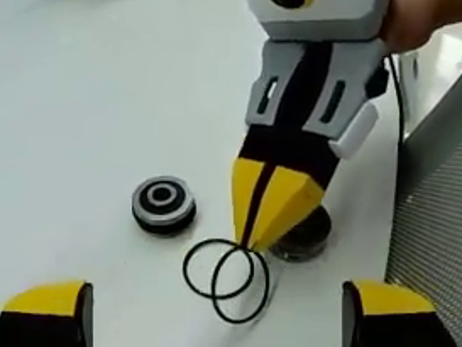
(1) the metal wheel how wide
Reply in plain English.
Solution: It's about 4.2 centimetres across.
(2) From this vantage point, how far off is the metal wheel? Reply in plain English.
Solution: It's 22.9 centimetres away.
